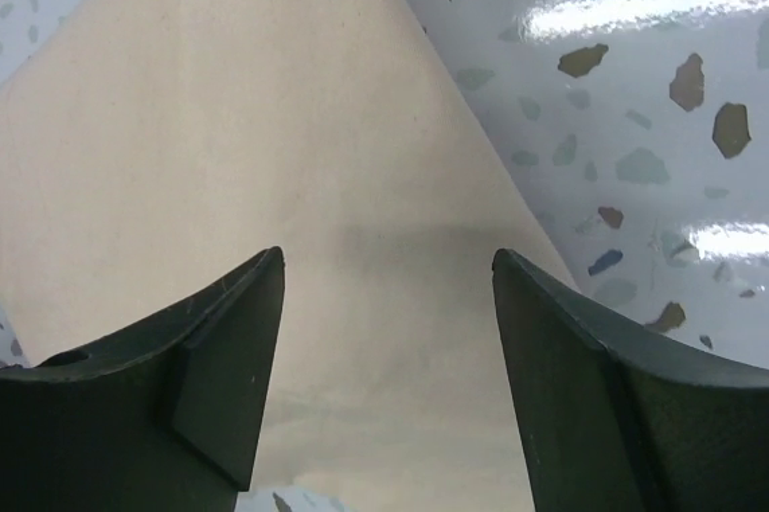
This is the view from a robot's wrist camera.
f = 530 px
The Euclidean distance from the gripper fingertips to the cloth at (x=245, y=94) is 0.088 m.
